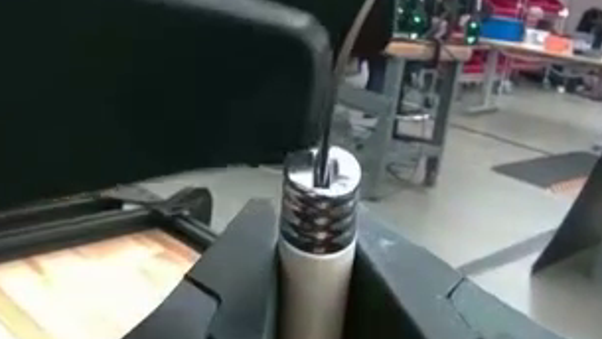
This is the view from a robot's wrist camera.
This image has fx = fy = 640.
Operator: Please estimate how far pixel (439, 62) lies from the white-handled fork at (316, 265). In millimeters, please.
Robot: Approx. 3589 mm.
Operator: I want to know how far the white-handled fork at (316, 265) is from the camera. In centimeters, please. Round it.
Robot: Approx. 8 cm.
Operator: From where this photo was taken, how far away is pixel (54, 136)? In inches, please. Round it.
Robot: Approx. 2 in.
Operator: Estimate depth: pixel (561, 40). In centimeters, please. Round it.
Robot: Approx. 560 cm.
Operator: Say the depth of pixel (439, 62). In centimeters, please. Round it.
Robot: Approx. 354 cm.
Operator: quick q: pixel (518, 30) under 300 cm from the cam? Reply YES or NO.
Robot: NO.
